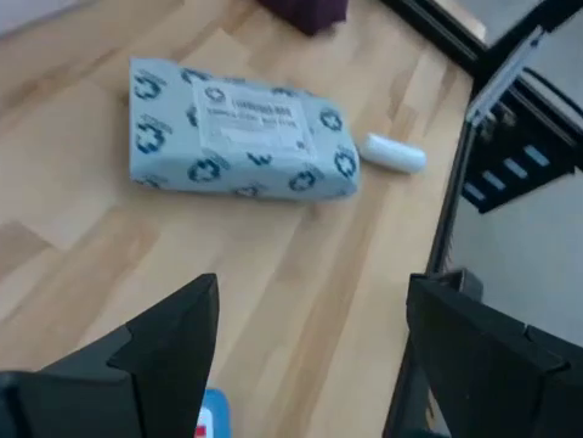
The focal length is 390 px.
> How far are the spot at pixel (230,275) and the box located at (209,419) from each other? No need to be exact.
4 in
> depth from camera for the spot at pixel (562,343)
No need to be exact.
3 in
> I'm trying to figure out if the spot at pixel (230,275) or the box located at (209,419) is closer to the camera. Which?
the box located at (209,419)
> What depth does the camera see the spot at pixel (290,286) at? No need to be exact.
13 in
